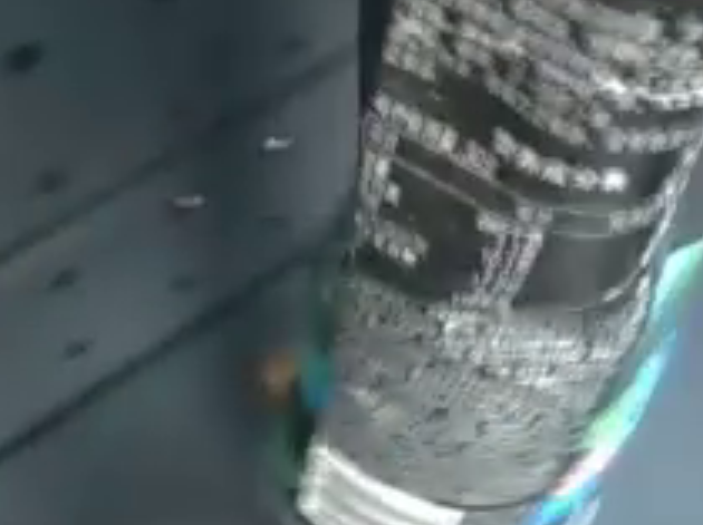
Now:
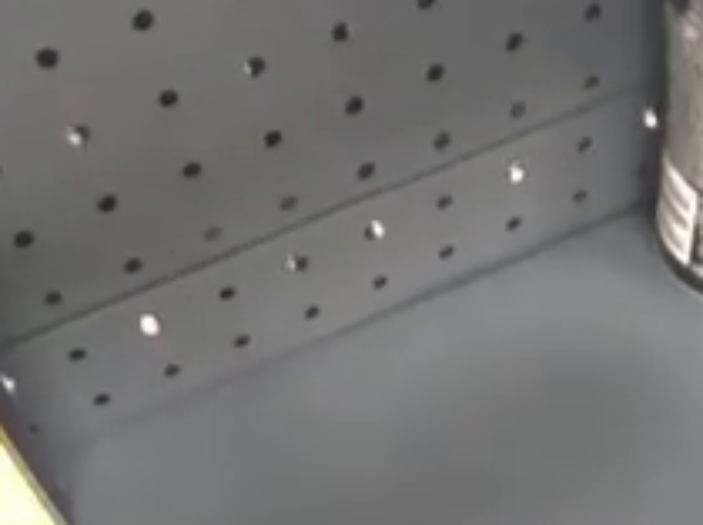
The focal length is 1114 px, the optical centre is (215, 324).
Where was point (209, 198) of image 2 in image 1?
out of view
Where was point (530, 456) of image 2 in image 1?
out of view
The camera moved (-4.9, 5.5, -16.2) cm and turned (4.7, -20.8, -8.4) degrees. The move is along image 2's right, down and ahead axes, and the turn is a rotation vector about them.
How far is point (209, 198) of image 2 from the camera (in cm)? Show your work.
In image 1: out of view, so can't triangulate
Depth ≈ 31.3 cm
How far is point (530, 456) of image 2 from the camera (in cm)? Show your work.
In image 1: out of view, so can't triangulate
Depth ≈ 33.2 cm
